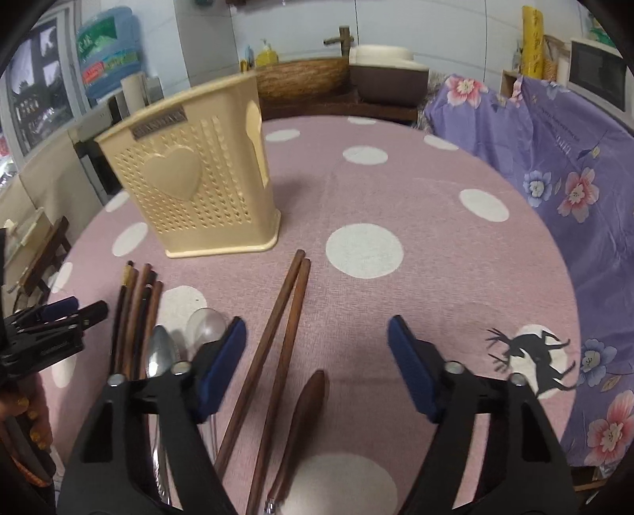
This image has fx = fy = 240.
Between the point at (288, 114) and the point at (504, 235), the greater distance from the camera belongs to the point at (288, 114).
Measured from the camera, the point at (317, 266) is 21.2 cm away.
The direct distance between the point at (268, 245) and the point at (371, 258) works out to 9.7 cm.
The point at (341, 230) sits 24.0 cm from the camera.
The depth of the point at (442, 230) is 22.8 cm.
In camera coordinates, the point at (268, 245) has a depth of 22.9 cm.
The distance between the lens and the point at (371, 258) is 21.1 cm.
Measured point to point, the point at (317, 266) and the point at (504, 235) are 21.2 cm apart.
